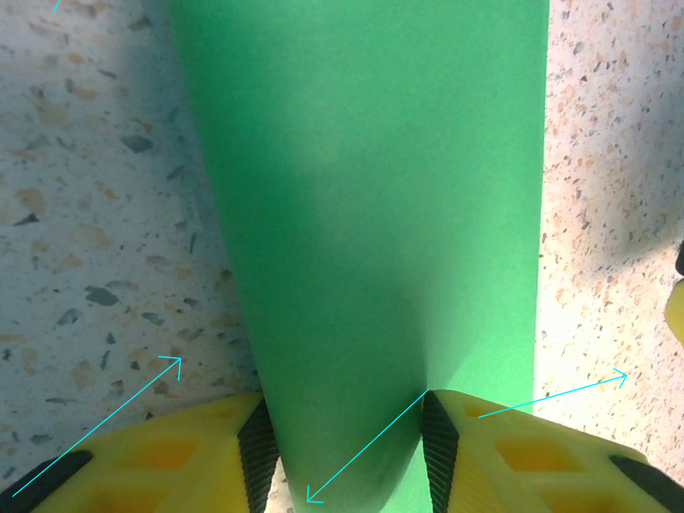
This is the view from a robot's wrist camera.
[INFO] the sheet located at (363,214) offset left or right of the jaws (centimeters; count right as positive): +0.3
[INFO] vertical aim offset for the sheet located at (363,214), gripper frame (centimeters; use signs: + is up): +4.5
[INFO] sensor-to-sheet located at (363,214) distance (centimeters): 7.7
